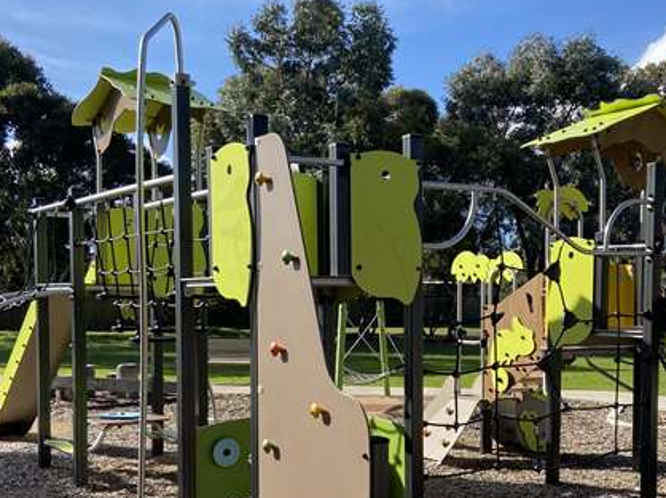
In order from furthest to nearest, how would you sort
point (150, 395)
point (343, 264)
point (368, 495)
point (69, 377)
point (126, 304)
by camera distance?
1. point (69, 377)
2. point (150, 395)
3. point (126, 304)
4. point (343, 264)
5. point (368, 495)

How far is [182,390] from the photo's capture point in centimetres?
566

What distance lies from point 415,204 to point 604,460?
5288 millimetres

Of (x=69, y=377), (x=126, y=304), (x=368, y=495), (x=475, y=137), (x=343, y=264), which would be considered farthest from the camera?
(x=475, y=137)

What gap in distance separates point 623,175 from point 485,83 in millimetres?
25261

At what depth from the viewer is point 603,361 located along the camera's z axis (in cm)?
2319

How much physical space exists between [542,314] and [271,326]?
12.2 ft

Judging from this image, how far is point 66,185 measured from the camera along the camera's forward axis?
116 ft

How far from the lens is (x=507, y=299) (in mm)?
8197

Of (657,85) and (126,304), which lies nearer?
(126,304)

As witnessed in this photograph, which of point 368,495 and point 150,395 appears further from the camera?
point 150,395

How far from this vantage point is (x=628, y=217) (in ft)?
97.9

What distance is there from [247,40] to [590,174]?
12222 mm

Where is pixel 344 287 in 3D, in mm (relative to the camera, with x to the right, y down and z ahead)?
(74, 224, 5129)

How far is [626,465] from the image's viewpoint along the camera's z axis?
8642 mm

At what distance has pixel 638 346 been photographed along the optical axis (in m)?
7.12

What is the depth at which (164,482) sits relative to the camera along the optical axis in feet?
26.8

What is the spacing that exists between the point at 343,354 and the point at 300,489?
6.63 meters

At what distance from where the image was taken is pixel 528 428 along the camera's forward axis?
30.6 feet

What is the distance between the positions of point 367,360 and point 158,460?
46.6 feet

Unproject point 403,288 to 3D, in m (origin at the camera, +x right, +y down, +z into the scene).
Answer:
(0.40, 0.22, 4.87)

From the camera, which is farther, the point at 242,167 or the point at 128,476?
the point at 128,476

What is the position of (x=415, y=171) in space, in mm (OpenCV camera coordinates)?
(472, -441, 5057)
